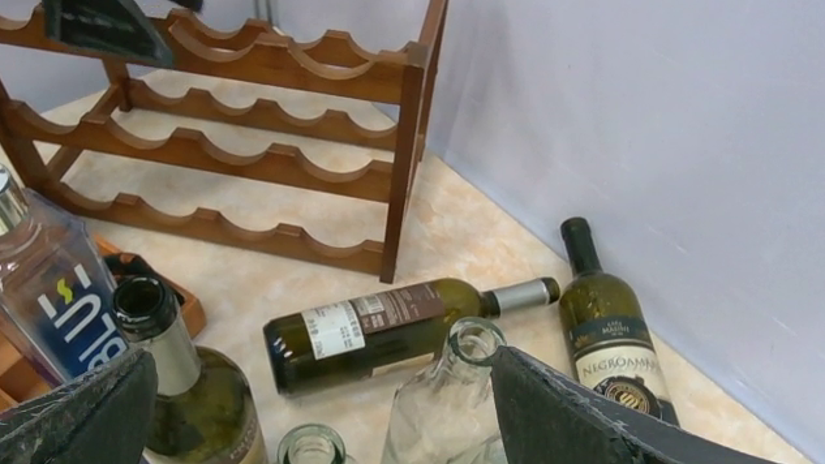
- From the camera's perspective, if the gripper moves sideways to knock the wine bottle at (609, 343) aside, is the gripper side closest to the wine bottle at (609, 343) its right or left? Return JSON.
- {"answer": "right"}
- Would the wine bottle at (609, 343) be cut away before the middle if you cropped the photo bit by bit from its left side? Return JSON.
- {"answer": "no"}
